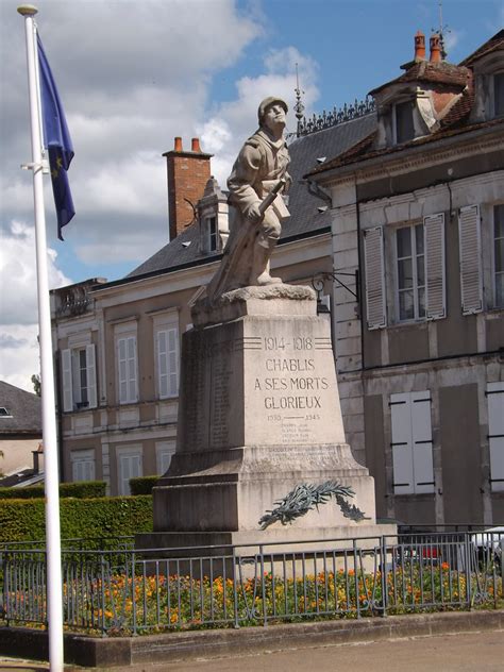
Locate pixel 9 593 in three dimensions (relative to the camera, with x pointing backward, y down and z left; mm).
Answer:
(-14508, 2411, 2272)

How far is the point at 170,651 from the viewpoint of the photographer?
12.4m

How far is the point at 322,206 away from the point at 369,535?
22.9 m

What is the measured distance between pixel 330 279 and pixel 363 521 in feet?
61.7

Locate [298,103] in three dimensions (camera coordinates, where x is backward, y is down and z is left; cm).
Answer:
(-4322, -647, -129)

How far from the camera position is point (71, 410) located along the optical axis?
152ft

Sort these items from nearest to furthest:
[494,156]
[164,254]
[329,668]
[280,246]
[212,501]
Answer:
1. [329,668]
2. [212,501]
3. [494,156]
4. [280,246]
5. [164,254]

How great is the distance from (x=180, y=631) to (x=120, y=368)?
31.0 m

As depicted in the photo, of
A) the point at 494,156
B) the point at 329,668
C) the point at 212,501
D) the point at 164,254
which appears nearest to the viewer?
the point at 329,668

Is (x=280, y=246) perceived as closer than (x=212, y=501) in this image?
No

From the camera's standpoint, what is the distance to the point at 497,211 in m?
29.2

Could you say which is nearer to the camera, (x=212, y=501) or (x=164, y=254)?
(x=212, y=501)

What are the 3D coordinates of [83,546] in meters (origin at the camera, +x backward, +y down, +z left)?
(-24.36, 3.30, 2.65)

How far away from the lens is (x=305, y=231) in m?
36.6

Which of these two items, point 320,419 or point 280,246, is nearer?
point 320,419

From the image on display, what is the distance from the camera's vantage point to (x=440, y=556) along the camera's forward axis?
14711mm

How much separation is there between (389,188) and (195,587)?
18805 mm

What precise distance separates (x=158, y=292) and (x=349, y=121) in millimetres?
6898

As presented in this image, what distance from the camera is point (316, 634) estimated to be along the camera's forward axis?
1312 cm

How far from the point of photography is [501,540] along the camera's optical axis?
1527cm

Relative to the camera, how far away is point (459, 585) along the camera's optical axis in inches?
566

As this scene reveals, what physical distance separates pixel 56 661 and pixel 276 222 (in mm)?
5597

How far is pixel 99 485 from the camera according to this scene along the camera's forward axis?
35.6 meters
